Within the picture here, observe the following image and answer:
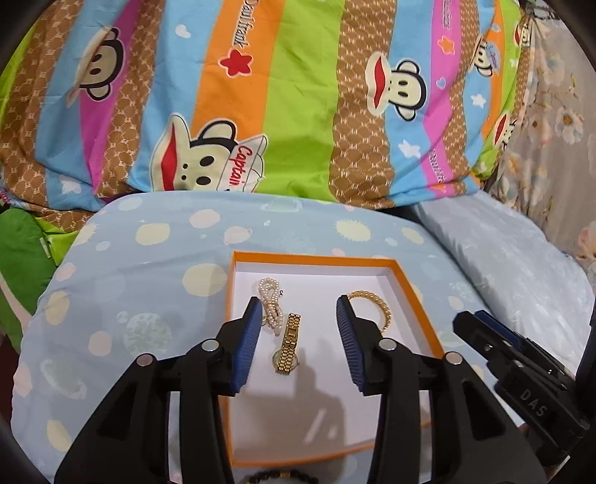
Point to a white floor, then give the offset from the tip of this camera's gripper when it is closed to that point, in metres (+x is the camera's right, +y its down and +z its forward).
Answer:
(372, 276), offset (0.100, 0.011, 0.160)

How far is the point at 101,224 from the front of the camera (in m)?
0.256

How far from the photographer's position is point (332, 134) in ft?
1.408

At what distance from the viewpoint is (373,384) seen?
62mm

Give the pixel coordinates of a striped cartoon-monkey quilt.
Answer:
(298, 93)

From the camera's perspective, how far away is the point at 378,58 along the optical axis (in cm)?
40.6

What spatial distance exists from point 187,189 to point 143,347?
0.927 feet

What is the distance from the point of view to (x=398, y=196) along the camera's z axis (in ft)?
1.507

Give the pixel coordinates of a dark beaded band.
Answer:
(277,474)

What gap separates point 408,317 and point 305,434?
0.176 metres

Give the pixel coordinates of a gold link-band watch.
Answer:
[288, 344]

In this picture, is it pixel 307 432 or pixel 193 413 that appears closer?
pixel 193 413

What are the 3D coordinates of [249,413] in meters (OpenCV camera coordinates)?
(-0.038, 0.135, 0.141)

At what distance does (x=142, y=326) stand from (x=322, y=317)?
0.606ft

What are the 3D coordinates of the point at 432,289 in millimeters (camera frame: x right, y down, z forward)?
(203, 72, 297)

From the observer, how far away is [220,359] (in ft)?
0.232

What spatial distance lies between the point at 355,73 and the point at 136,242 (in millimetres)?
538

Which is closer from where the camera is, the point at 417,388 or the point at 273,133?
the point at 417,388

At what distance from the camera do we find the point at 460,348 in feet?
0.708

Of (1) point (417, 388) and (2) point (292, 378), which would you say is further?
(2) point (292, 378)

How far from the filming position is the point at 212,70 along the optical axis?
1.013 feet
